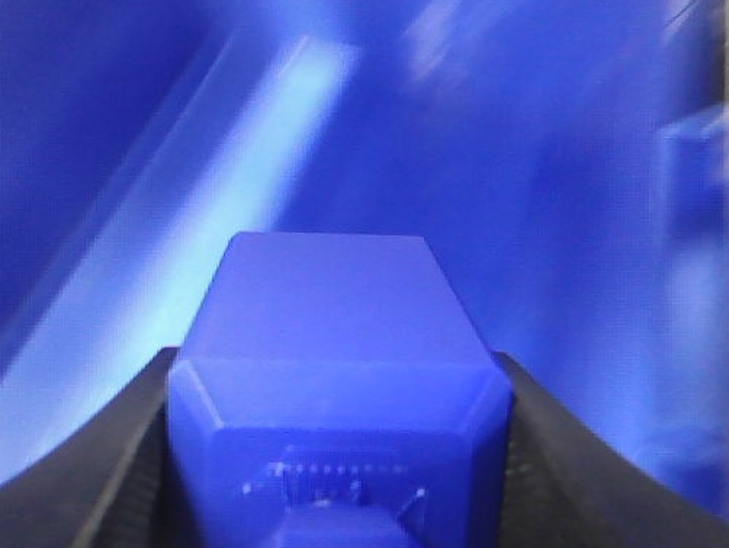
### So how far away from us is the spot at [73, 510] in this picture?
Approximately 7.3cm.

### Which is closer: the spot at [310, 343], the spot at [190, 164]?
Going with the spot at [310, 343].

### Depth to the spot at [533, 44], please.
I'd estimate 48.4cm.

### Find the depth of the spot at [548, 298].
That's 44.2cm.

### Out of the spot at [140, 348] and the spot at [660, 465], which is closer in?
It looks like the spot at [660, 465] is nearer.

### Find the real distance, not the image one, between the spot at [73, 510] and the spot at [548, 298].
They're about 39.5cm apart.

